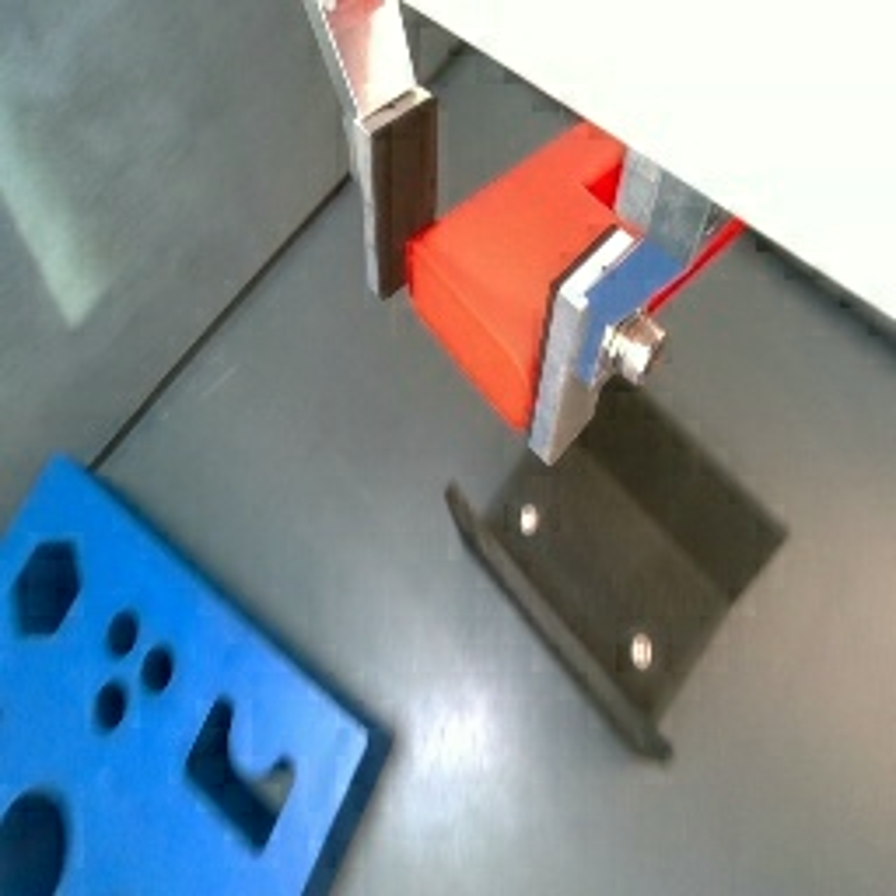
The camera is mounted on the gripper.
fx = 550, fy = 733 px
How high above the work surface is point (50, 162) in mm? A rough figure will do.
About 92 millimeters

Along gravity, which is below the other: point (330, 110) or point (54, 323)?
Point (330, 110)

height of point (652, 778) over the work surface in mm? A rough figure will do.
About 0 millimeters

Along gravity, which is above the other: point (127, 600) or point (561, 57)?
Point (561, 57)

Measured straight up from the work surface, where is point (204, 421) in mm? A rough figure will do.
About 0 millimeters

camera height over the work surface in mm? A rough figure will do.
About 306 millimeters

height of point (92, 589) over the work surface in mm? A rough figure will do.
About 50 millimeters

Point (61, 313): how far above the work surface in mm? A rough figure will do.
About 54 millimeters

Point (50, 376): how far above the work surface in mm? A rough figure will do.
About 41 millimeters

